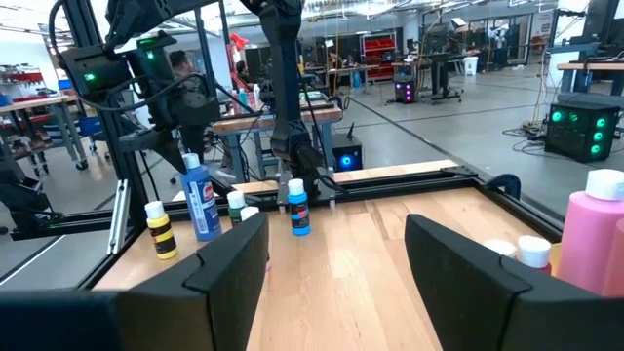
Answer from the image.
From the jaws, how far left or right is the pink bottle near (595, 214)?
25.6 cm to the right
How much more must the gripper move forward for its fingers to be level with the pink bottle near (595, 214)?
Around 16.7 cm
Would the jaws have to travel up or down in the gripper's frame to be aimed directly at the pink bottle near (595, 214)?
Down
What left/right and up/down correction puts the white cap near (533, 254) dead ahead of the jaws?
20.9 cm to the right and 12.9 cm down
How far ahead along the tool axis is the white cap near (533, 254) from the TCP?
Around 16.6 cm
